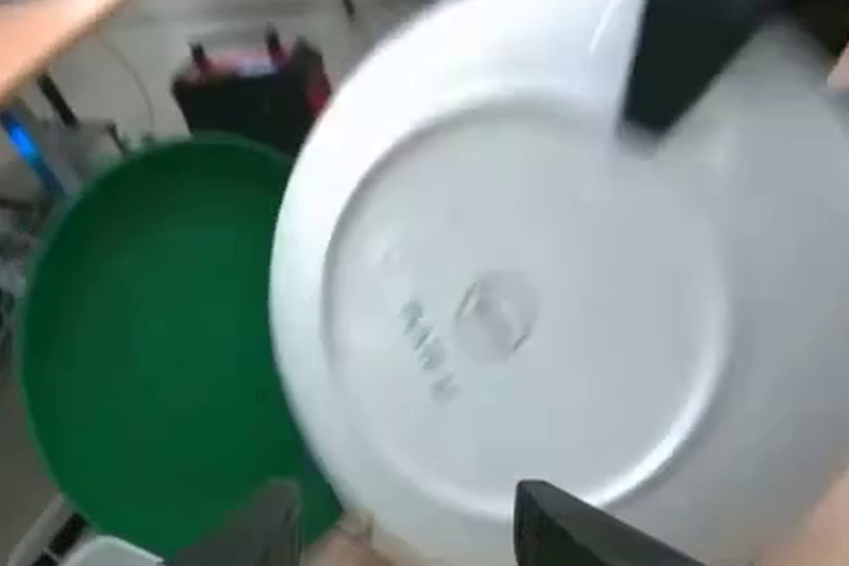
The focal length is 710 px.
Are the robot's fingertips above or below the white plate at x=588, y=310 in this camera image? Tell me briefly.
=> The robot's fingertips appear below the white plate at x=588, y=310 in the camera image.
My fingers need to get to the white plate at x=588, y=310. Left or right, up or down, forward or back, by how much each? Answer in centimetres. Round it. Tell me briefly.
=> 6 centimetres right, 1 centimetre up and 11 centimetres forward.
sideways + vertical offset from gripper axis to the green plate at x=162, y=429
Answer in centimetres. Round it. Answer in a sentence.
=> The sideways and vertical offset from the gripper's axis to the green plate at x=162, y=429 is 12 centimetres left and 10 centimetres down.
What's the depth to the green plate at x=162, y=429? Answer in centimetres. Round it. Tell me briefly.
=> Roughly 40 centimetres.
